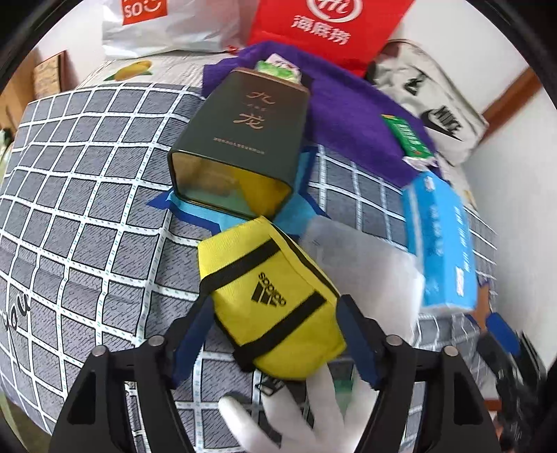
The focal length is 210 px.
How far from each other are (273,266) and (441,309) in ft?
0.57

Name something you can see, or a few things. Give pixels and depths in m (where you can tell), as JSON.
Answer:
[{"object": "white glove", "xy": [328, 415], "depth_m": 0.108}, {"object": "checked bed cover", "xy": [87, 208]}, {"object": "dark green tin", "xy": [243, 139], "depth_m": 0.116}]

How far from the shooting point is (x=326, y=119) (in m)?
0.19

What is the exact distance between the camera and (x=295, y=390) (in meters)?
0.13

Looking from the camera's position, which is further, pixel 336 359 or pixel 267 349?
pixel 336 359

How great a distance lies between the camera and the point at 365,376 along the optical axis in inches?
2.64

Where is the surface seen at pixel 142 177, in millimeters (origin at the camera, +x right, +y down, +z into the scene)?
(-111, -54, 148)

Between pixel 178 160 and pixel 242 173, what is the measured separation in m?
0.04

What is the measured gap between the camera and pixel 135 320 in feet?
0.37

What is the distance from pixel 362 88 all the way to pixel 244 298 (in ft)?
1.30

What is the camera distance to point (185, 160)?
0.11 m

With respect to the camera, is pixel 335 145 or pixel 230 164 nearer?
pixel 230 164

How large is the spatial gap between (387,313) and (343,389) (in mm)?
75

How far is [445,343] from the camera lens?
0.19 m

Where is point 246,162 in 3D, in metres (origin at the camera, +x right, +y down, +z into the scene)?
(-0.015, -0.044, 0.112)

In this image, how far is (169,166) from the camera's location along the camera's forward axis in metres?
0.12

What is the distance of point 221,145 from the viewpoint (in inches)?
4.37

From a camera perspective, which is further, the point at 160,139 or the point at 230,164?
the point at 160,139
